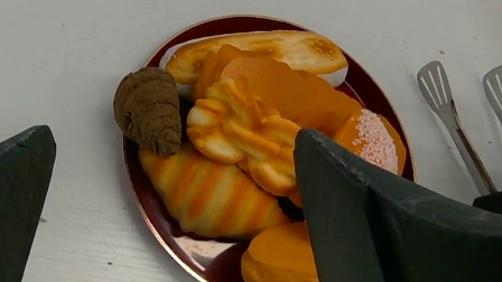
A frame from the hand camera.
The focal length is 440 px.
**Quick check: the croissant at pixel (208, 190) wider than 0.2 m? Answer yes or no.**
No

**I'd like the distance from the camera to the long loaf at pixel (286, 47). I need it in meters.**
0.458 m

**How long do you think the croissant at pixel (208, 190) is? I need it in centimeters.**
12.1 cm

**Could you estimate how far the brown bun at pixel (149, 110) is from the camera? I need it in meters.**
0.350 m

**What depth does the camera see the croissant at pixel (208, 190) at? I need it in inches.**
14.3 in

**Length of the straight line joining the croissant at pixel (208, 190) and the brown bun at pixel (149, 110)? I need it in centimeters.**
8.4 cm

